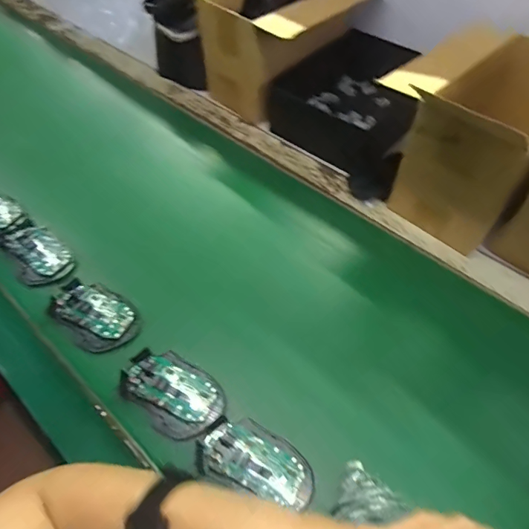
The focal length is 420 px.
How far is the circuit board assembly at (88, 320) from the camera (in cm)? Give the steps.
Edge pixels: (66, 283), (124, 345)
Real size ≈ 10.3 cm
Size in pixels = √((124 − 66)² + (345 − 283)²) = 85 px
Depth = focal length × real size ÷ size in pixels = 420 × 10.3 ÷ 85 = 50.9 cm
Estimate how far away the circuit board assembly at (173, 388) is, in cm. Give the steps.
Edge pixels: (132, 357), (207, 430)
Real size ≈ 11.2 cm
Size in pixels = √((207 − 132)² + (430 − 357)²) = 105 px
Depth = focal length × real size ÷ size in pixels = 420 × 11.2 ÷ 105 = 44.8 cm
